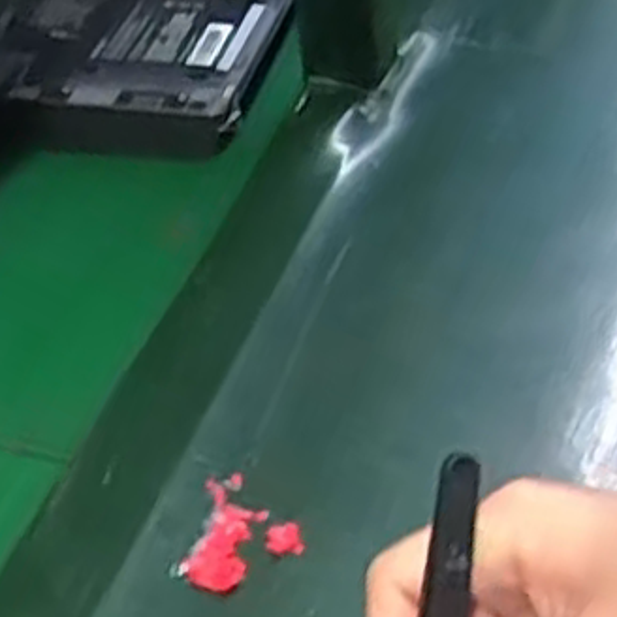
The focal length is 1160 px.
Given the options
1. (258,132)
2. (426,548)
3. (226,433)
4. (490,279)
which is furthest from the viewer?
(258,132)

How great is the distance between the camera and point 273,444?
0.456 metres

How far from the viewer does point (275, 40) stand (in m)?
0.615

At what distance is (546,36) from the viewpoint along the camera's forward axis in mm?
675

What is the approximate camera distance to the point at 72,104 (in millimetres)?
621

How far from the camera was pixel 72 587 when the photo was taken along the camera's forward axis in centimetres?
41.0

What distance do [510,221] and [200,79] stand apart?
18.8 centimetres

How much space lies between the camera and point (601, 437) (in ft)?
1.469

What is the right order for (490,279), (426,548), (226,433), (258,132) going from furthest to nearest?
(258,132), (490,279), (226,433), (426,548)

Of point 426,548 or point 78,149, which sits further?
point 78,149

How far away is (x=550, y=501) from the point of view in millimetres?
281

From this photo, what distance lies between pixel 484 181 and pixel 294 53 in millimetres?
125

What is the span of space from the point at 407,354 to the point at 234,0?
0.292 metres

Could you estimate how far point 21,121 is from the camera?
2.027 feet

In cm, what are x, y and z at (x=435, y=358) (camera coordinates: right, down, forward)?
(5.5, 2.1, 49.4)

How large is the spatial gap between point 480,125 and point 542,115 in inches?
1.35

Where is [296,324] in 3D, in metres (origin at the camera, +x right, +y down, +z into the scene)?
(-0.005, 0.007, 0.504)

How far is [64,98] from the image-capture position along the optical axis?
0.628 metres

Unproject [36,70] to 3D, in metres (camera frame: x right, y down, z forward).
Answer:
(-0.149, -0.132, 0.653)

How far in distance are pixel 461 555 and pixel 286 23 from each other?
1.298 feet

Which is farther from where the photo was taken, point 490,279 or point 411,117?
point 411,117

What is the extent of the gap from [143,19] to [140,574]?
378 mm

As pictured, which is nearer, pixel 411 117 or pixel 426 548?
pixel 426 548
